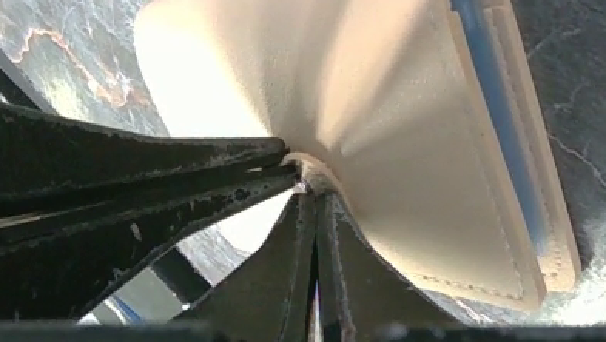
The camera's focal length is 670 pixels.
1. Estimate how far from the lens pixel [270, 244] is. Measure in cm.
Depth: 10.9 centimetres.
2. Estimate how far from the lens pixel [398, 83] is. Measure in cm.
Depth: 12.0 centimetres.
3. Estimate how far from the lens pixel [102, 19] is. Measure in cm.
Depth: 22.3 centimetres.
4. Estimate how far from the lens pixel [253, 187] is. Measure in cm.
Depth: 13.7 centimetres.
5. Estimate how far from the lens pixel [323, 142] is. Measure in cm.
Depth: 14.1 centimetres.
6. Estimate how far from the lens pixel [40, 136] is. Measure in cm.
Depth: 9.7 centimetres.
